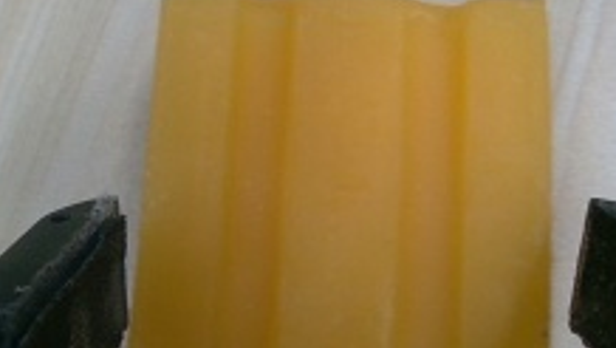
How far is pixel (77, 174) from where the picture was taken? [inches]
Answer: 5.5 inches
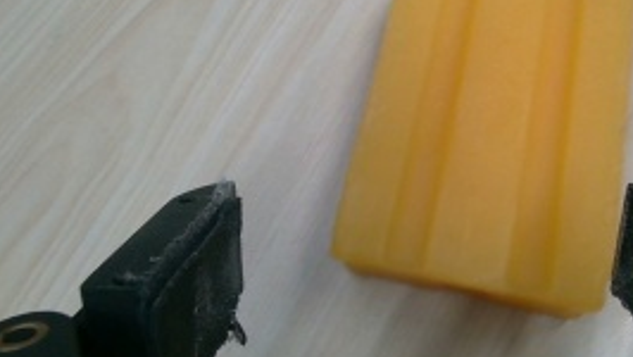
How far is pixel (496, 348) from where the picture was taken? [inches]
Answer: 5.6 inches
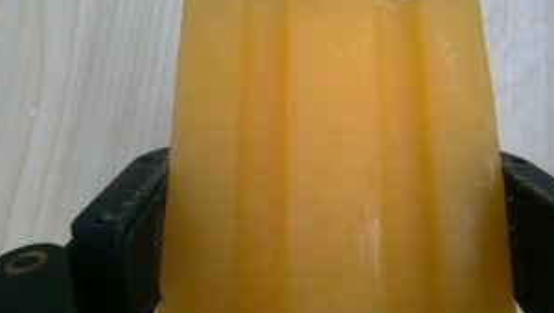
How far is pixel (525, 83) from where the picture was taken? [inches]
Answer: 7.6 inches
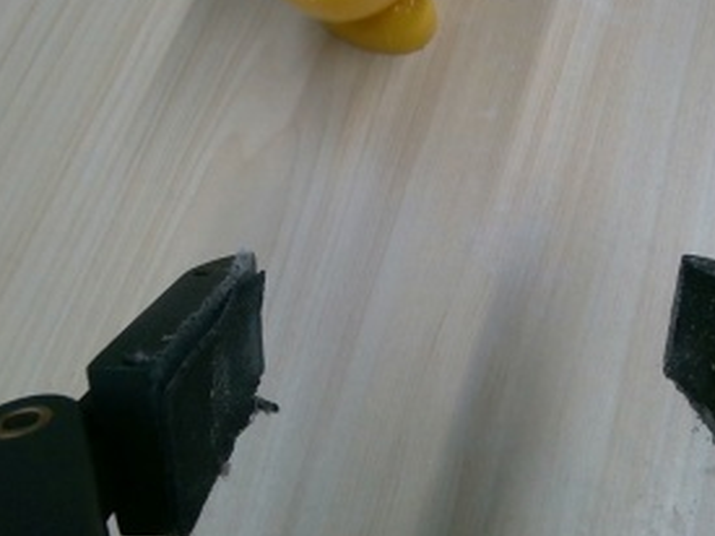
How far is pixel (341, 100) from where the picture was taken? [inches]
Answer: 8.2 inches
